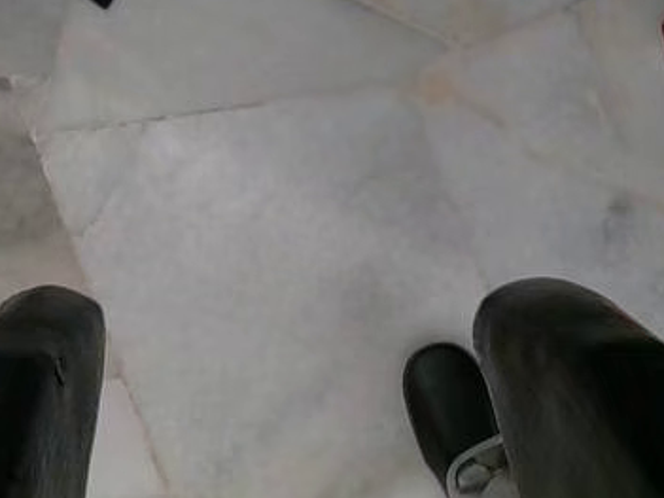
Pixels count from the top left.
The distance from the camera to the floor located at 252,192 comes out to 65.9 cm.
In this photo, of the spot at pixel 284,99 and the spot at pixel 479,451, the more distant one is the spot at pixel 284,99.
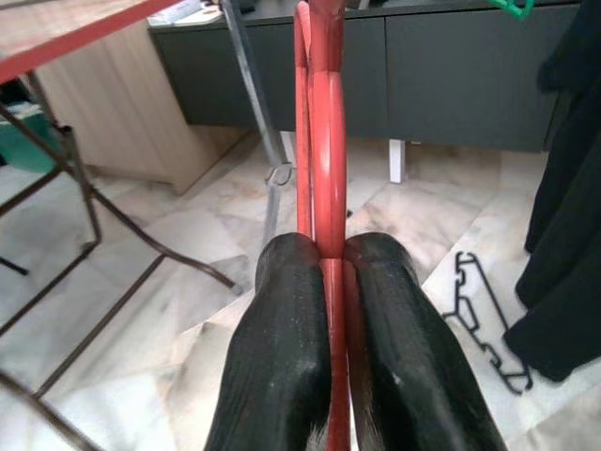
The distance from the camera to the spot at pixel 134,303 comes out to 106.7 cm.
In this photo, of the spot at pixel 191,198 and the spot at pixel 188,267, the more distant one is the spot at pixel 191,198.
